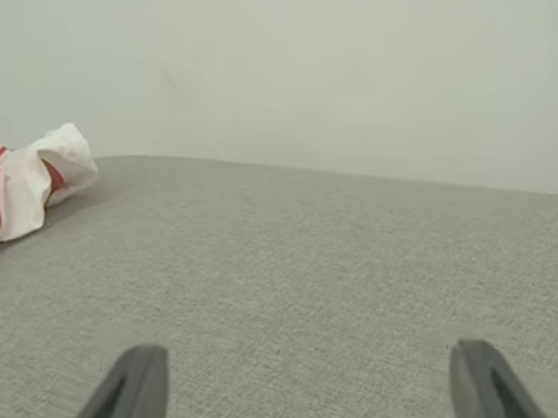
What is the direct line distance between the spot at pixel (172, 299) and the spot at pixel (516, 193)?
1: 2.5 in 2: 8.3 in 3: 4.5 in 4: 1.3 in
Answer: 2
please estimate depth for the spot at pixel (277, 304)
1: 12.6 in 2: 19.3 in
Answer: 1
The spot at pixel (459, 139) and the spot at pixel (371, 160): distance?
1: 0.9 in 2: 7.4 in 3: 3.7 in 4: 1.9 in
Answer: 3
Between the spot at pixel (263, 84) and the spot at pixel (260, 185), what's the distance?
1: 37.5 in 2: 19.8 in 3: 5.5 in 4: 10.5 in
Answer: 4
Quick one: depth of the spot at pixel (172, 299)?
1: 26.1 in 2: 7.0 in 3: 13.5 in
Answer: 3
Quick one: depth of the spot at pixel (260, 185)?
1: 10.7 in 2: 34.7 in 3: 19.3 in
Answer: 3
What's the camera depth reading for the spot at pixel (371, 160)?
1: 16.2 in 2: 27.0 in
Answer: 2
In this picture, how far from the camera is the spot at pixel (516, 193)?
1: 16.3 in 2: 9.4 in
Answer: 1
